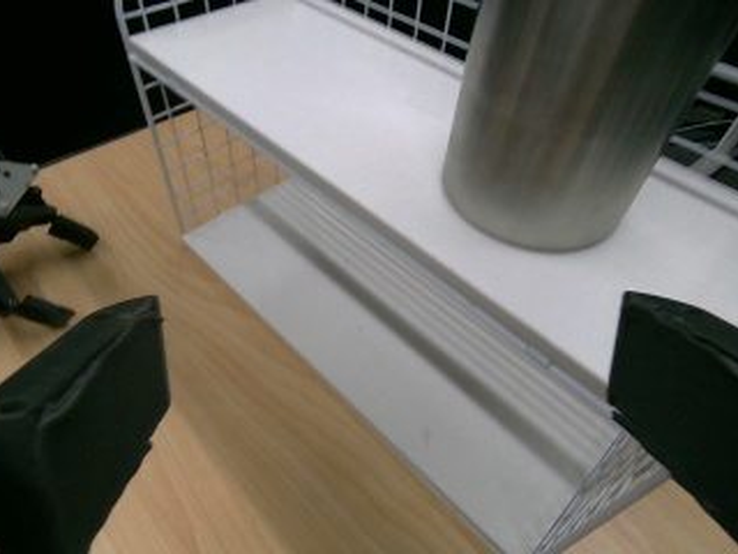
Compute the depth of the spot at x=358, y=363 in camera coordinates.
Depth: 15.6 inches.
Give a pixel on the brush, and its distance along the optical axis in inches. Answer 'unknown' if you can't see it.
unknown
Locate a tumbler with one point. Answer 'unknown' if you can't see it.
x=584, y=114
